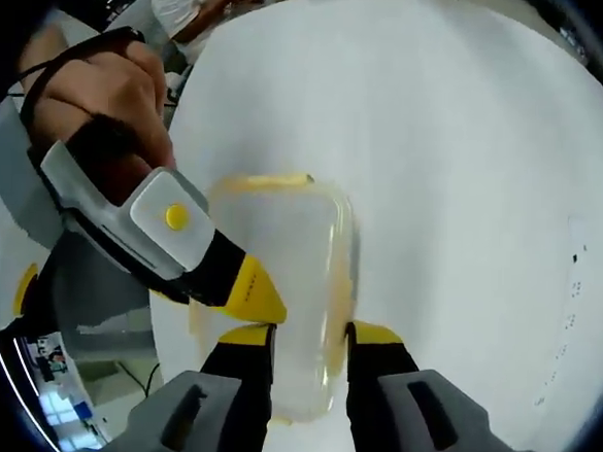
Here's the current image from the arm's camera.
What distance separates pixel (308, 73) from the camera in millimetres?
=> About 220 millimeters
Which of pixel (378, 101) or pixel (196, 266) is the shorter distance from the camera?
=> Pixel (196, 266)
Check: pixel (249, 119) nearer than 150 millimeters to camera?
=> No
